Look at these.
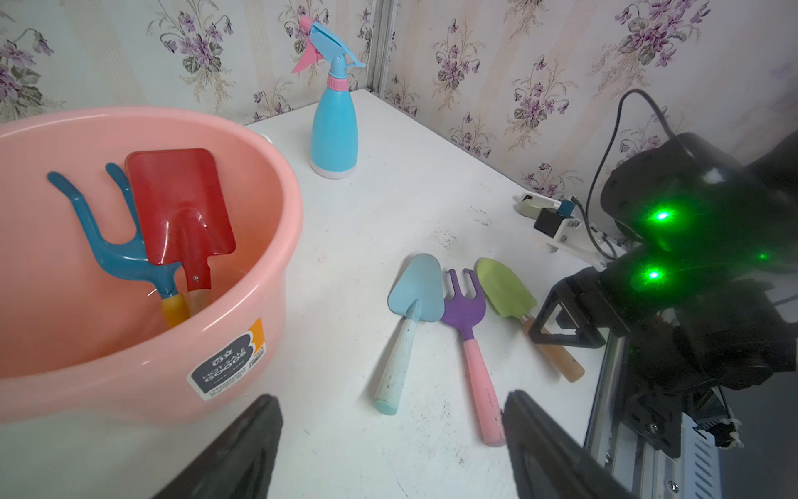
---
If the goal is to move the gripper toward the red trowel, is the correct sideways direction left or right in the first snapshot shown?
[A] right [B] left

B

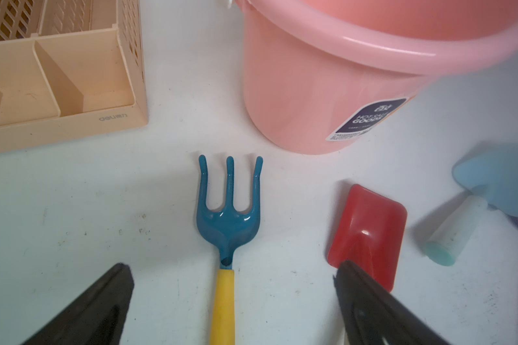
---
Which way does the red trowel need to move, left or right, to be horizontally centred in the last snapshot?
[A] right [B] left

B

